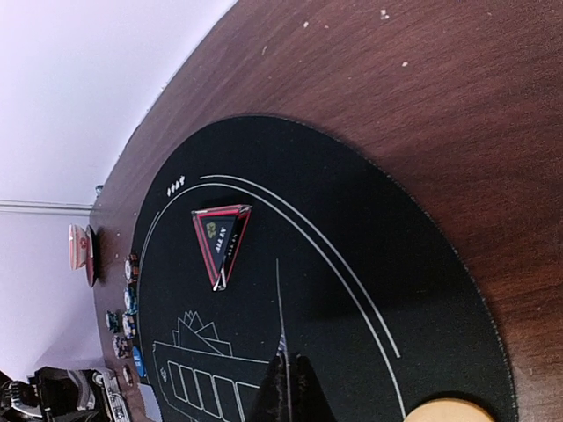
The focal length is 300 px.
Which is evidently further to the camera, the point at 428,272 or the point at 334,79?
the point at 334,79

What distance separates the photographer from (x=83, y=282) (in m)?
0.728

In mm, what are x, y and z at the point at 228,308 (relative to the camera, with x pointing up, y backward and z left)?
(-73, -210, 43)

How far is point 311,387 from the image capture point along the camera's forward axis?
0.231 ft

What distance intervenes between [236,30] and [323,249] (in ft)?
0.680

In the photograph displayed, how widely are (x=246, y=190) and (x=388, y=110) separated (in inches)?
4.20

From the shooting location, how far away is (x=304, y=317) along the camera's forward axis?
158 millimetres

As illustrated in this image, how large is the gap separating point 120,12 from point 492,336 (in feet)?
1.305

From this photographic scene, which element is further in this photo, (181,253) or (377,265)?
(181,253)

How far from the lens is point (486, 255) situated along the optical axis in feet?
0.320

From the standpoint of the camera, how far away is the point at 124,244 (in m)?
0.429

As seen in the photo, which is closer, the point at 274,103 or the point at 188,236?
the point at 274,103

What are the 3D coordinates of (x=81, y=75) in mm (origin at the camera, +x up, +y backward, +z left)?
(180, -308, 275)

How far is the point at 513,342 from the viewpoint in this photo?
85 mm

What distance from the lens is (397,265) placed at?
0.123 meters

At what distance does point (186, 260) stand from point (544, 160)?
0.870 feet

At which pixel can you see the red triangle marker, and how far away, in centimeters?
[220,242], 20.6 centimeters

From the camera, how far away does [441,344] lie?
105mm
